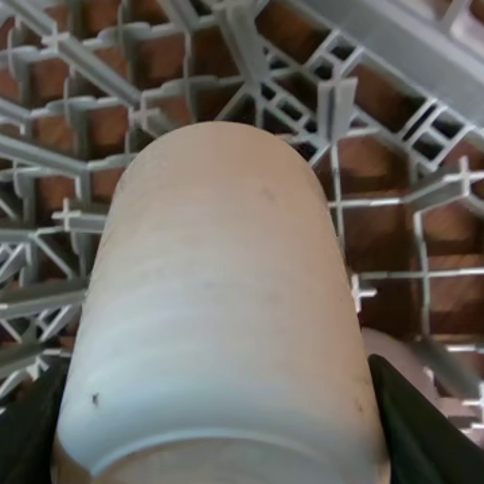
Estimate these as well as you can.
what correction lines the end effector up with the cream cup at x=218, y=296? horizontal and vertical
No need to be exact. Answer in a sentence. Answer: Shift it 0 cm to the right and 3 cm up.
